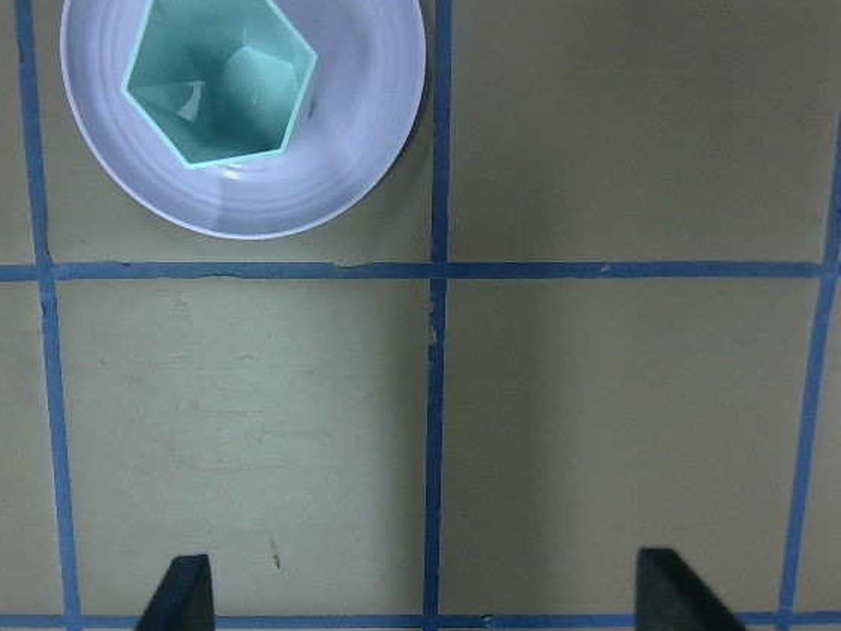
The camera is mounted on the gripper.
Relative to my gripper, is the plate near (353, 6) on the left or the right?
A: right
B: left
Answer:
B: left
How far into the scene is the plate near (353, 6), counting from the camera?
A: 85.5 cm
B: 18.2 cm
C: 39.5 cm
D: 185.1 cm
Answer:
C: 39.5 cm
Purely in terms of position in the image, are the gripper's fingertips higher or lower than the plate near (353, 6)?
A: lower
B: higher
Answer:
A: lower
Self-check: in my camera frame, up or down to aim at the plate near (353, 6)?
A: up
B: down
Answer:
A: up
